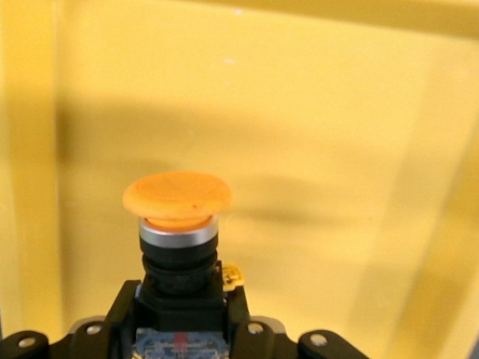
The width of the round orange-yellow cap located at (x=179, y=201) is 4.0 centimeters.
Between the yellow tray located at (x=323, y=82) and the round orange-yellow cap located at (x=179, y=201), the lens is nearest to the round orange-yellow cap.
